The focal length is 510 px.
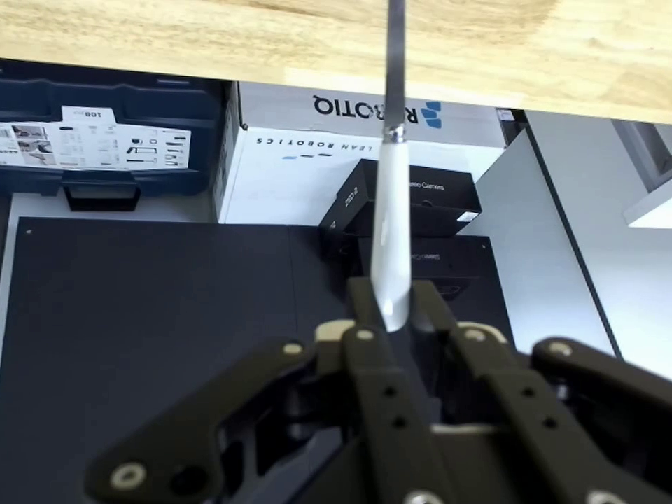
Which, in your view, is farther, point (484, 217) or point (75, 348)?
point (484, 217)

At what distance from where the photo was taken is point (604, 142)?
1.432m

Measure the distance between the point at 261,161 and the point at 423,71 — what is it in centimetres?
35.2

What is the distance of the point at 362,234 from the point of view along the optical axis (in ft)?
2.773

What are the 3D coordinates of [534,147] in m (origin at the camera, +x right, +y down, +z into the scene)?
(0.499, -0.265, 1.338)

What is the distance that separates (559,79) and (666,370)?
917 millimetres

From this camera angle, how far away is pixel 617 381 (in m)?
0.112

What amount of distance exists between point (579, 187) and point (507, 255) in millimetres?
332

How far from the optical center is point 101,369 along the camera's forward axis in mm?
741

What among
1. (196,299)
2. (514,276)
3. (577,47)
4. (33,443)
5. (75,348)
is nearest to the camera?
(577,47)

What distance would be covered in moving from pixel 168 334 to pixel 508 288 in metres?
0.708

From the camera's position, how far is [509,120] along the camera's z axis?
95.0cm

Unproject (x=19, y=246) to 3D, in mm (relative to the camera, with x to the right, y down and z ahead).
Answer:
(-494, -9, 772)

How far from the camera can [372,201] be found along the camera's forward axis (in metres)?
0.760

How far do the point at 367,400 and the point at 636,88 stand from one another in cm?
55.1

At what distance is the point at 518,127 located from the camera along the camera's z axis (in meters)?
0.966

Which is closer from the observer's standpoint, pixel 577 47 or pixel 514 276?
pixel 577 47

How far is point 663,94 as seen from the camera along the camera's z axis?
54.1 centimetres

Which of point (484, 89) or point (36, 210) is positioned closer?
point (484, 89)

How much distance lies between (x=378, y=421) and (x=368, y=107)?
71.4 cm

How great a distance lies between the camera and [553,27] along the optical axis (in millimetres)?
436

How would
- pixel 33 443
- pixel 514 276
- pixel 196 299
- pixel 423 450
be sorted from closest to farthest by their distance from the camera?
pixel 423 450, pixel 33 443, pixel 196 299, pixel 514 276

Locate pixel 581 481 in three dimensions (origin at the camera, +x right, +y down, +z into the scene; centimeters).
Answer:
(3.5, 3.3, 7.6)
